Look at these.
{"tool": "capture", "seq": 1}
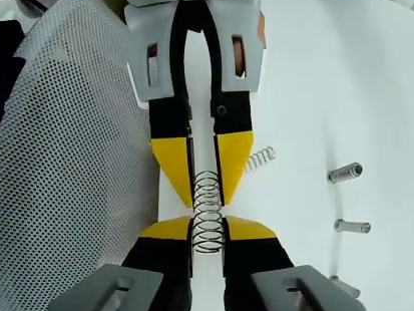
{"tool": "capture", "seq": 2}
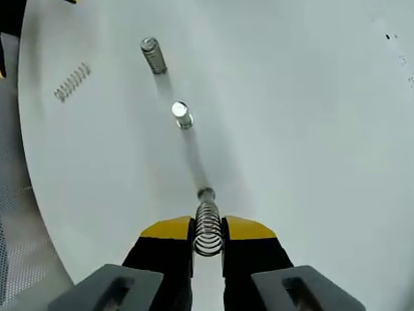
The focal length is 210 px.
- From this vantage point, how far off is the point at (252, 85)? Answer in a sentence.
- The camera is 0.206 metres from the point at (252, 85).
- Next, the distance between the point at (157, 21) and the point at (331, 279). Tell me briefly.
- Close to 0.386 metres.
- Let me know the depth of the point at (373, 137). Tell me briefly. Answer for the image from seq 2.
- 0.211 metres from the camera.
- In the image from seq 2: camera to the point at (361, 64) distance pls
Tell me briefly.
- 0.212 metres or so.
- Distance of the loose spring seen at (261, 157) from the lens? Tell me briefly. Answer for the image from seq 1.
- 0.238 metres, roughly.
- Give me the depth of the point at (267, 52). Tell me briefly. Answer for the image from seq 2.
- About 0.207 metres from the camera.
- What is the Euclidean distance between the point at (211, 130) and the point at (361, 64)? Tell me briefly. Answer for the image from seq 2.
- approx 0.226 metres
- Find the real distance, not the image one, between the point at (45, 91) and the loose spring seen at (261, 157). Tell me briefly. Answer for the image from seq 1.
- Approximately 0.231 metres.
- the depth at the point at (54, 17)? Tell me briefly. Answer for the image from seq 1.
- 0.121 metres.
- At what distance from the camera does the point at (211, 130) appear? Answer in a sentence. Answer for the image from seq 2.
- The depth is 0.203 metres.
